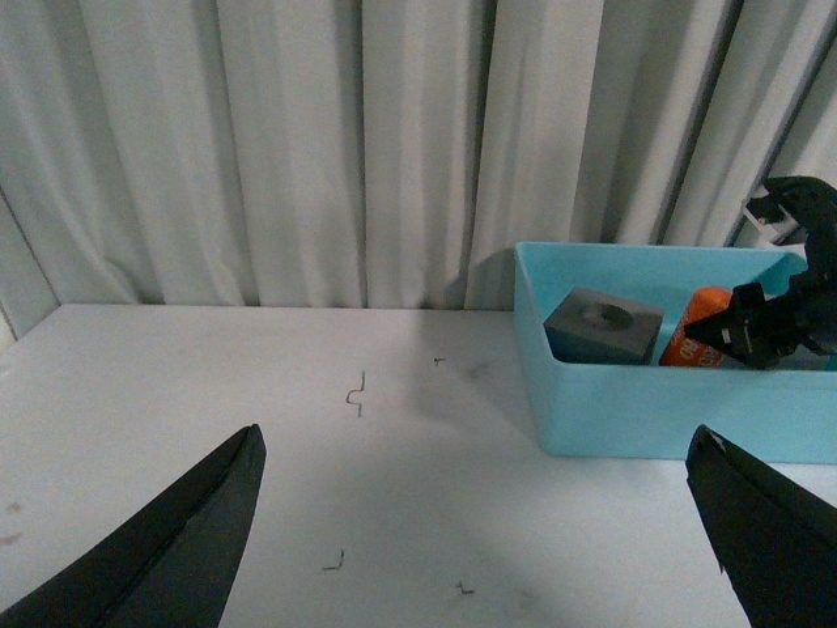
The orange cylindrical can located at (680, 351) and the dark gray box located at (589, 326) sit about 3.2 inches from each other.
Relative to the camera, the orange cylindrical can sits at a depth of 18.1 inches.
